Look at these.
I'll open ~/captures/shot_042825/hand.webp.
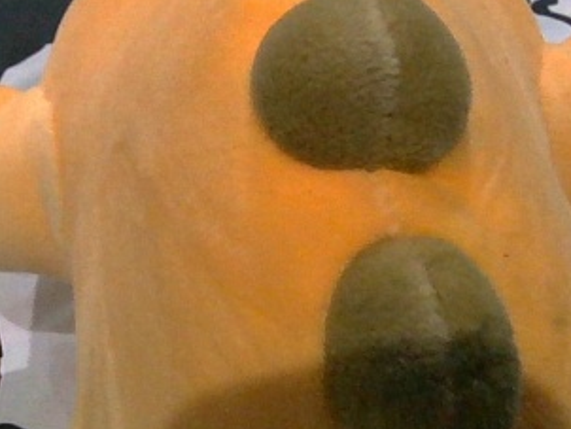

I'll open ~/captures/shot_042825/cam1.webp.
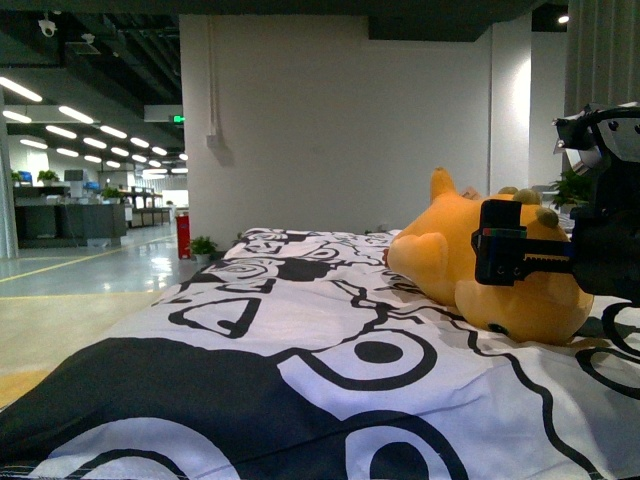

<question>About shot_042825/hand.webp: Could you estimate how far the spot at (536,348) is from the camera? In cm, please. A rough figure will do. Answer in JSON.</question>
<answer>{"result_cm": 7}</answer>
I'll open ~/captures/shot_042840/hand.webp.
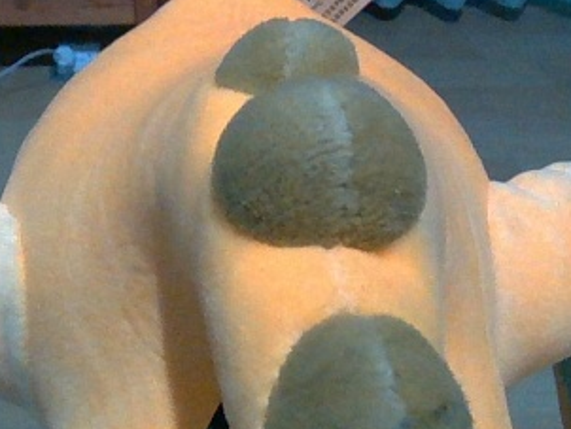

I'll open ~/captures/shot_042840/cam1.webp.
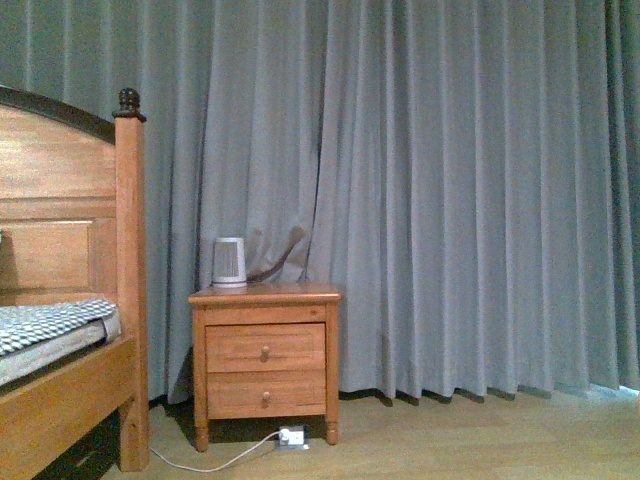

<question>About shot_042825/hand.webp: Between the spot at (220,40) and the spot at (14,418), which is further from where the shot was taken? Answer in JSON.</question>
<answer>{"result": "spot at (14,418)"}</answer>
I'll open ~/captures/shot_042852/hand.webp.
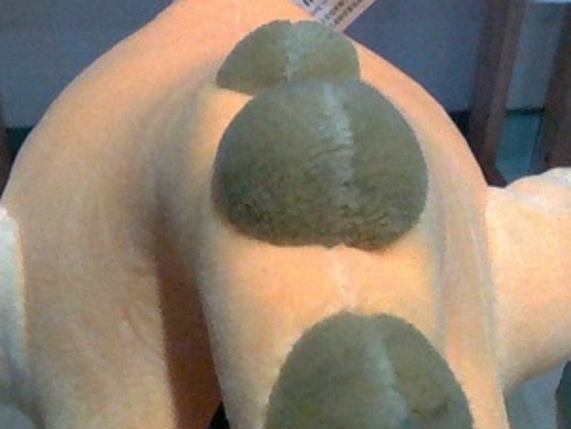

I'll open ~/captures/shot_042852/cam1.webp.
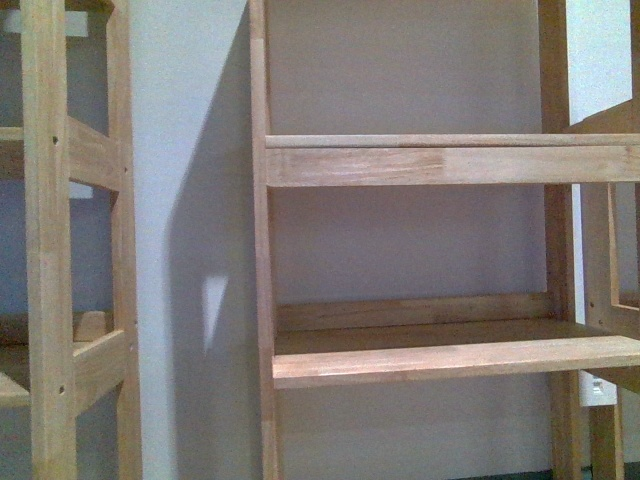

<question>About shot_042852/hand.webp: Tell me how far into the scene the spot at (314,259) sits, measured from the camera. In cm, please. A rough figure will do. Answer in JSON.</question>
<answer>{"result_cm": 7}</answer>
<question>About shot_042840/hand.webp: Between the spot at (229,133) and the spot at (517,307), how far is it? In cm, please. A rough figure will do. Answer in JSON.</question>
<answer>{"result_cm": 10}</answer>
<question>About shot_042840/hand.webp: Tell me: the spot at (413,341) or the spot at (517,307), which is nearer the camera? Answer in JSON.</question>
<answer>{"result": "spot at (413,341)"}</answer>
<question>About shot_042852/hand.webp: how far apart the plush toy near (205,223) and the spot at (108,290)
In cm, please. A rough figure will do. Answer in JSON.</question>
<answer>{"result_cm": 5}</answer>
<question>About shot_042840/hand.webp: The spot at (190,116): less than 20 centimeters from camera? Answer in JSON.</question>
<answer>{"result": true}</answer>
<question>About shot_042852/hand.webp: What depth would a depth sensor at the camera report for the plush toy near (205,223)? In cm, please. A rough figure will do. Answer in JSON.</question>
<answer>{"result_cm": 8}</answer>
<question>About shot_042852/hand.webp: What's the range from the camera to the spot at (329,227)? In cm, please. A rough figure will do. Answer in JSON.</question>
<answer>{"result_cm": 7}</answer>
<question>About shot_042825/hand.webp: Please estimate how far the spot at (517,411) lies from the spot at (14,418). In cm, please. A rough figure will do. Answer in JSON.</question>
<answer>{"result_cm": 15}</answer>
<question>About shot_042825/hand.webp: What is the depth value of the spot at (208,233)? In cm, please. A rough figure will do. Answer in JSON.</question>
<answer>{"result_cm": 8}</answer>
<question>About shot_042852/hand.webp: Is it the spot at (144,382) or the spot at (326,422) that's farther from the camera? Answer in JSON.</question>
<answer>{"result": "spot at (144,382)"}</answer>
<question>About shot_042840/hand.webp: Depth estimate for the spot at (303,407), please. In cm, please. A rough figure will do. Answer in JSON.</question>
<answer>{"result_cm": 7}</answer>
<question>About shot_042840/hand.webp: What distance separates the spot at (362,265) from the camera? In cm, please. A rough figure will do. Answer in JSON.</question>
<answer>{"result_cm": 7}</answer>
